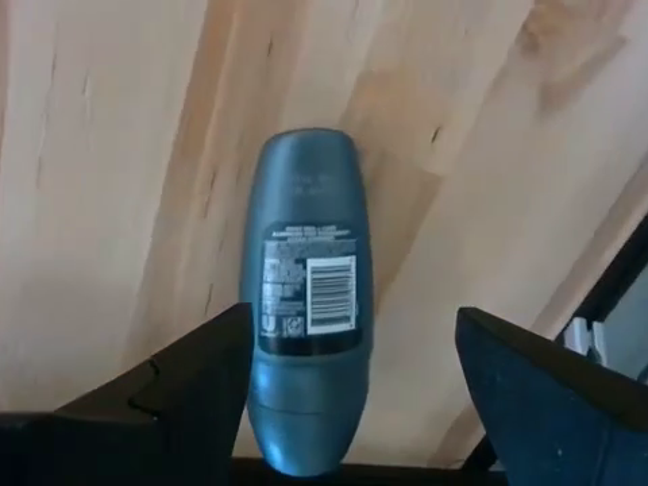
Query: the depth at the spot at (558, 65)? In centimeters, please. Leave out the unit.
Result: 17.3
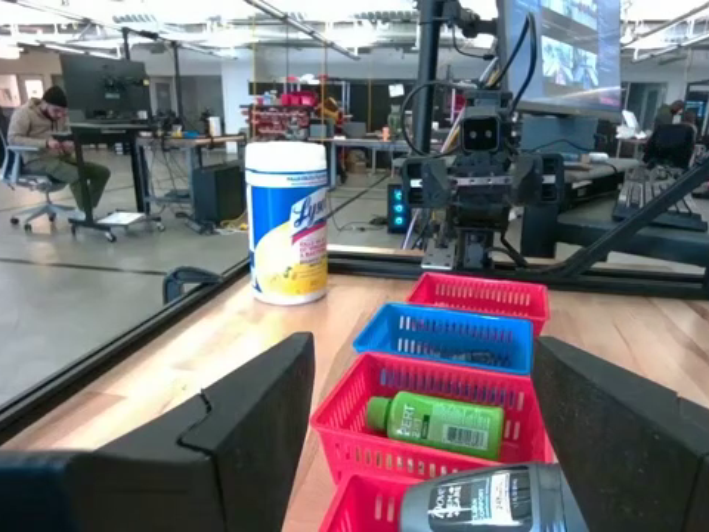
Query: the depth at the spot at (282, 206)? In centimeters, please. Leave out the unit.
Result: 61.5
